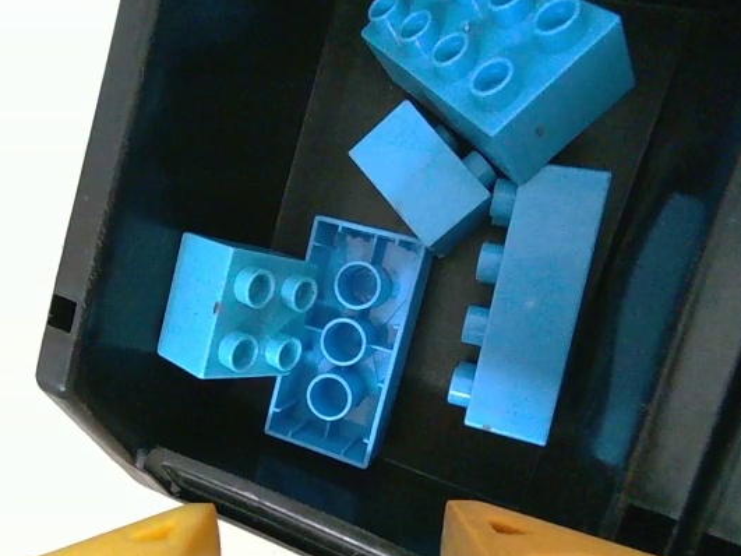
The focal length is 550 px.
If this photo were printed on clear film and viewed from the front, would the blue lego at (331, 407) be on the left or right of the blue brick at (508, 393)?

left

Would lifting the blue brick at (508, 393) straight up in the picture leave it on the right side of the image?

yes

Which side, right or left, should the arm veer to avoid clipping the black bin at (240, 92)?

right

